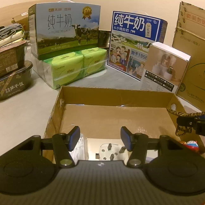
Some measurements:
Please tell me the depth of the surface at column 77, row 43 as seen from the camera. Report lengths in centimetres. 41.7 cm
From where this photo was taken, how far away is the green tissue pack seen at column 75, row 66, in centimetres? 39.2 cm
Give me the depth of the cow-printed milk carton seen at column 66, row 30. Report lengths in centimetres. 34.6 cm
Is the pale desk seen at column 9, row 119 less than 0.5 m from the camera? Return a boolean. true
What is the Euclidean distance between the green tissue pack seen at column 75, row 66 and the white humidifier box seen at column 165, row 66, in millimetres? 299 mm
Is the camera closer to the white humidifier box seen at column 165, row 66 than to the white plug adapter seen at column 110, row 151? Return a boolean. false
